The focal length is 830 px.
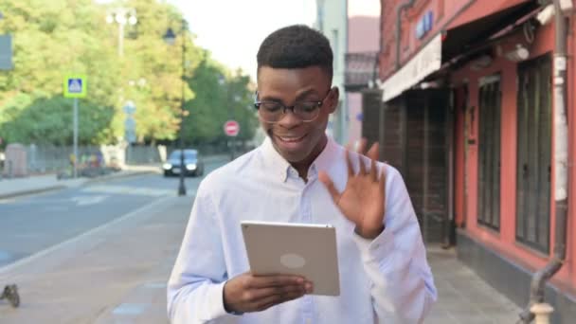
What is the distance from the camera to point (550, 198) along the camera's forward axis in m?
7.50

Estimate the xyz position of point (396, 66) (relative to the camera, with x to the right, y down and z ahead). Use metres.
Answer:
(1.93, -1.69, 14.78)

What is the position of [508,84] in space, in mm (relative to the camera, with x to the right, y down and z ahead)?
(2492, -874, 9398)

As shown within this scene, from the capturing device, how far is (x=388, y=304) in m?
2.09

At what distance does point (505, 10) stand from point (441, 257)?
5923mm

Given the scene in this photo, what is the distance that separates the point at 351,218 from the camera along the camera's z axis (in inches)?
80.3

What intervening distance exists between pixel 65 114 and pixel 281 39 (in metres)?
42.9

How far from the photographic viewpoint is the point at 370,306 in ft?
7.14

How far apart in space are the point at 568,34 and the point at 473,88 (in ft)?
16.7

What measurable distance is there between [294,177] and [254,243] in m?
0.31

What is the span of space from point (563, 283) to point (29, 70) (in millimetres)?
37908

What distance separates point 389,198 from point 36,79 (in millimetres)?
41913

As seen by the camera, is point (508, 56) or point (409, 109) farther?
point (409, 109)

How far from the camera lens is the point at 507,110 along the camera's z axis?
945 cm

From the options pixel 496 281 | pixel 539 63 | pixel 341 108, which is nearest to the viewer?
pixel 539 63

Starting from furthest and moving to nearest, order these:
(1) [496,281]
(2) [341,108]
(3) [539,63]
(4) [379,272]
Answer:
(2) [341,108]
(1) [496,281]
(3) [539,63]
(4) [379,272]

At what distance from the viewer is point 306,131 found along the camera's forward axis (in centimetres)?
216

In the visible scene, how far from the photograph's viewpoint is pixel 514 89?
9062mm

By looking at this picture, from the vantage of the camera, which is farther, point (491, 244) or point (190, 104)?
point (190, 104)

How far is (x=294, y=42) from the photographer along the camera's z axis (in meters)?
2.15

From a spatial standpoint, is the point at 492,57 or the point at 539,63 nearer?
the point at 539,63

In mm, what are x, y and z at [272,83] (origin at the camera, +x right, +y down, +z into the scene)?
(-40, -202, 2143)

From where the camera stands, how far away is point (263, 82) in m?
2.17
